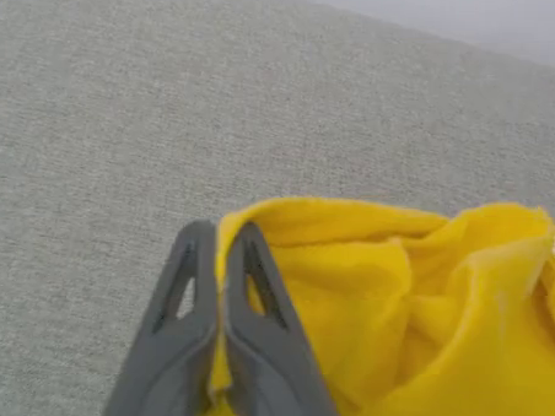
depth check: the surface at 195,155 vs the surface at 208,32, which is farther Of the surface at 195,155 and the surface at 208,32, the one with the larger depth is the surface at 208,32.
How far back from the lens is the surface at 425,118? The surface at 425,118 appears at a camera distance of 0.297 m.
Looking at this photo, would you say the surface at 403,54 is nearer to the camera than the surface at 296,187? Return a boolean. False
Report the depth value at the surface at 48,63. Measured from the camera, the surface at 48,63 is 0.260 m away.
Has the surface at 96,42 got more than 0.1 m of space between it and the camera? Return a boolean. True
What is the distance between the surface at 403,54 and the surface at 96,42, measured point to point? The vector from the surface at 403,54 to the surface at 96,42 has a length of 0.165 m.
